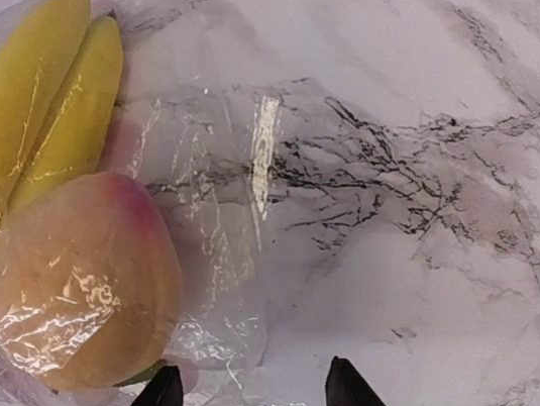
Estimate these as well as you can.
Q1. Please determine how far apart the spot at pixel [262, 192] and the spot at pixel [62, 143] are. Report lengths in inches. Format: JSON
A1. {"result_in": 3.6}

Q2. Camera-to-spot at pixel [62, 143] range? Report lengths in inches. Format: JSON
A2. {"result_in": 4.9}

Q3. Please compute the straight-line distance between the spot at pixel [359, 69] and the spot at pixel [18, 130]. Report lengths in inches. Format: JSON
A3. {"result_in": 6.1}

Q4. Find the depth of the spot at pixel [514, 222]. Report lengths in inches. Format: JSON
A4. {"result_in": 6.0}

